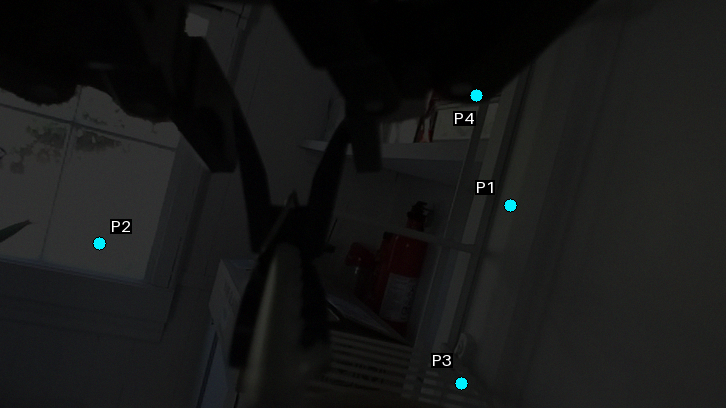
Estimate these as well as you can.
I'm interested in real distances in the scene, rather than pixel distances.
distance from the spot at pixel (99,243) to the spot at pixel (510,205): 1.292 m
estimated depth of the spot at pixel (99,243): 1.410 m
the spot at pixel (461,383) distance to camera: 0.286 m
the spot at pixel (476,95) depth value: 0.117 m
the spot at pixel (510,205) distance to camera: 0.323 m
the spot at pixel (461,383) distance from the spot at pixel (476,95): 0.204 m
